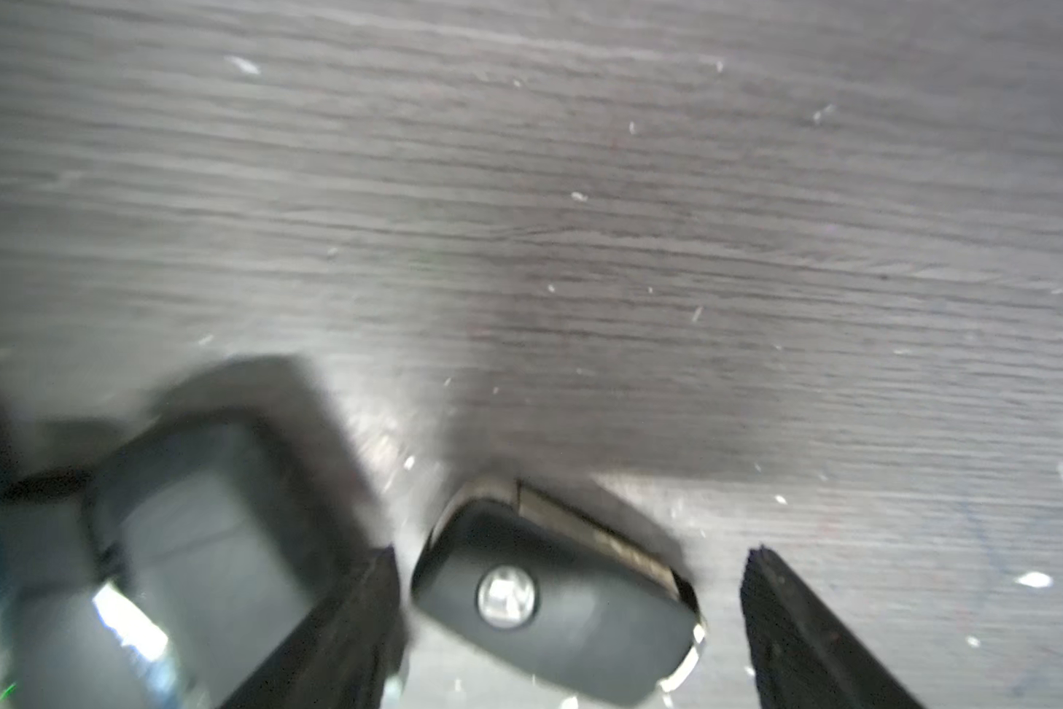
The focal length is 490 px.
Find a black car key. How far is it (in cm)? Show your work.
Location: (526, 578)
Edges: (434, 529), (692, 669)
Size in pixels = √((692 - 434)² + (669 - 529)²) = 294 px
Actual size ≈ 6.5 cm
Distance = focal length · actual size / size in pixels = 490 · 6.5 / 294 = 10.8 cm
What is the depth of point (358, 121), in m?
0.096
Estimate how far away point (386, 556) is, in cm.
8.9
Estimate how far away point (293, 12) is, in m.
0.091
